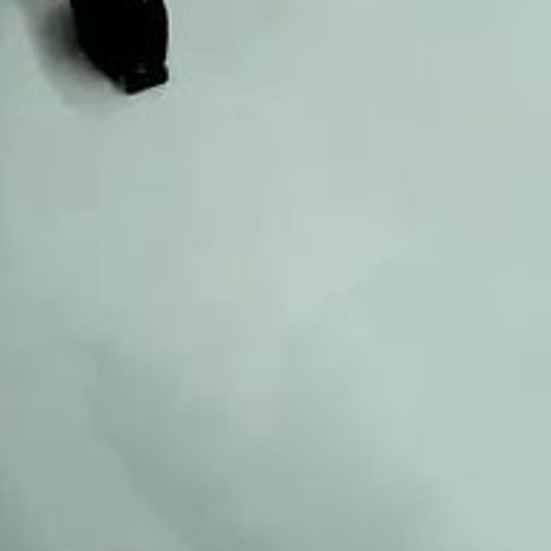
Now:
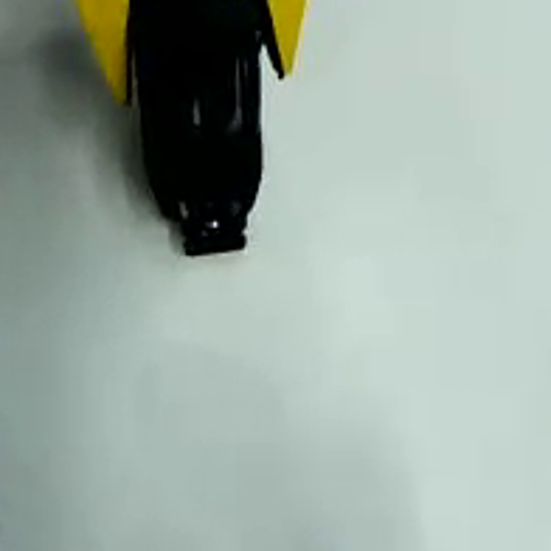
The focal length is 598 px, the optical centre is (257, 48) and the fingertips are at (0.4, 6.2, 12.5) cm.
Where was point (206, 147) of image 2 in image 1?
[126, 12]
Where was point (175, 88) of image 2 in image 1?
out of view
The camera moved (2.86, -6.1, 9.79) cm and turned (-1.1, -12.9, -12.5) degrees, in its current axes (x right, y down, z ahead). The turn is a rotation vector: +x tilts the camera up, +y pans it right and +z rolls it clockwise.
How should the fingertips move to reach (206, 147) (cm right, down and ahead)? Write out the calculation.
Match in image 1: (126, 12)
Lens distortion: small
With the camera's turn undone = (126, 12) rotated by (1.1, 12.9, 12.5) degrees = (273, -11)
Shift in y = -11 − 147 = -158 px
Pixels from centre = -11 − 48 = -59 px
Depth = (focal length × move down − pixels from centre × move ahead) ÷ shift = (598 × (-6.1) − (-59) × 9.79) ÷ (-158) = (-3647.8 − (-577.61)) ÷ (-158) = -3070.19 ÷ (-158) = 19.4 cm
Right of the camera = (x − centre x) × depth ÷ focal length = (206 − 257) × 19.4 ÷ 598 = -1.7 cm
Down from the camera = (y − centre y) × depth ÷ focal length = (147 − 48) × 19.4 ÷ 598 = 3.2 cm
From the fingertips = (right, down, depth) − fingertips = (-1.7, 3.2, 19.4) − (0.4, 6.2, 12.5) = (-2.1, -3.0, 6.9) cm
Is that point where the fingertips would close? no
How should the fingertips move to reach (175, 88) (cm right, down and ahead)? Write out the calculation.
Match in image 1: out of view, so can't triangulate
Estimated depth ≈ 20.2 cm
Right of the camera = (x − centre x) × depth ÷ focal length = (175 − 257) × 20.2 ÷ 598 = -2.8 cm
Down from the camera = (y − centre y) × depth ÷ focal length = (88 − 48) × 20.2 ÷ 598 = 1.4 cm
From the fingertips = (right, down, depth) − fingertips = (-2.8, 1.4, 20.2) − (0.4, 6.2, 12.5) = (-3.2, -4.8, 7.7) cm
Is that point where the fingertips would close? no
